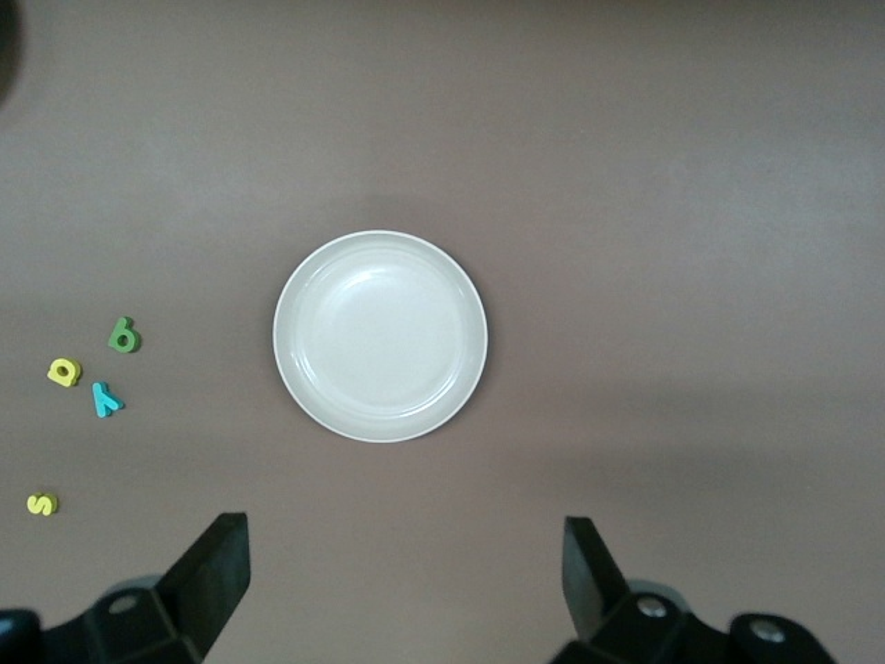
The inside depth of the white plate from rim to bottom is 1.9 centimetres.
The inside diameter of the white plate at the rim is 18.8 centimetres.
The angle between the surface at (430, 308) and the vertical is 88 deg.
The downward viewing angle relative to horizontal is 84 deg.
